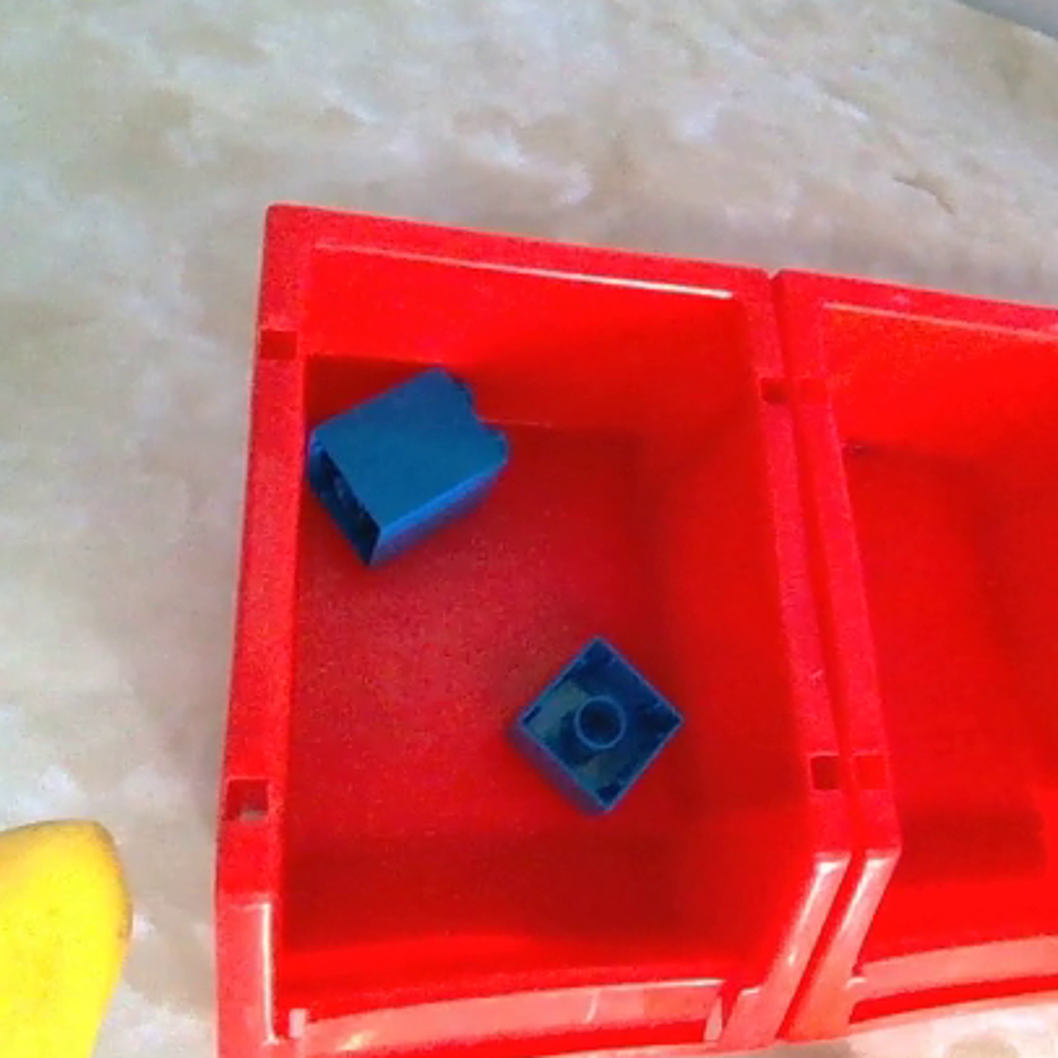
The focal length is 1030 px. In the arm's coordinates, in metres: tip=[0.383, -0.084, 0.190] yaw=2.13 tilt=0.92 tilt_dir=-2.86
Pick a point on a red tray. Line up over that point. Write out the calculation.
Red tray: pixel (426, 915)
Going straight down, the gripper lands at: (380, 928)
Gap right in the picture ≈ 0.010 m
Gap up in the picture ≈ 0.003 m
Picture right, in the arm's axes = (cos(yaw), sin(yaw)) = (cos(2.13), sin(2.13)) = (-0.531, 0.848)
Picture up, in the arm's axes = (-sin(yaw), cos(yaw)) = (-0.848, -0.531)
Move = gap right · picture right + gap up · picture up = 0.010 · (-0.531, 0.848) + 0.003 · (-0.848, -0.531) = (-0.008, 0.007) m
Target = tip + move = (0.383, -0.084) + (-0.008, 0.007) = (0.375, -0.077) m
Length of the move = √((-0.008)² + 0.007²) = 0.011 m
Already lined up (within 0.02 m)? 0.011 < 0.02, so yes
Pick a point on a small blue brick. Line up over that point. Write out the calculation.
Small blue brick: pixel (397, 465)
Going straight down, the gripper lands at: (380, 928)
Gap right in the picture ≈ -0.011 m
Gap up in the picture ≈ 0.105 m
Picture right, in the arm's axes = (cos(yaw), sin(yaw)) = (cos(2.13), sin(2.13)) = (-0.531, 0.848)
Picture up, in the arm's axes = (-sin(yaw), cos(yaw)) = (-0.848, -0.531)
Move = gap right · picture right + gap up · picture up = -0.011 · (-0.531, 0.848) + 0.105 · (-0.848, -0.531) = (-0.083, -0.065) m
Target = tip + move = (0.383, -0.084) + (-0.083, -0.065) = (0.300, -0.149) m
Length of the move = √((-0.083)² + (-0.065)²) = 0.105 m
Already lined up (within 0.02 m)? 0.105 ≥ 0.02, so no
